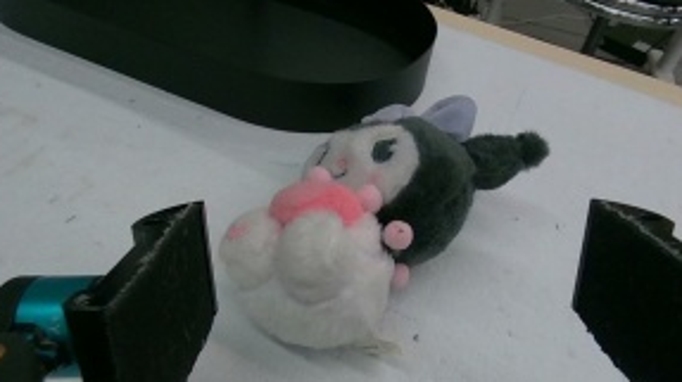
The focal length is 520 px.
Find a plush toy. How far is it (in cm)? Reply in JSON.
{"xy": [310, 266], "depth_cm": 14.7}
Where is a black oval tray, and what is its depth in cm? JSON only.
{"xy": [295, 53], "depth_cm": 32.0}
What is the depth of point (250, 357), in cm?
18.0
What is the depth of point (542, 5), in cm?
199.7
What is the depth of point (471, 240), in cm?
23.0
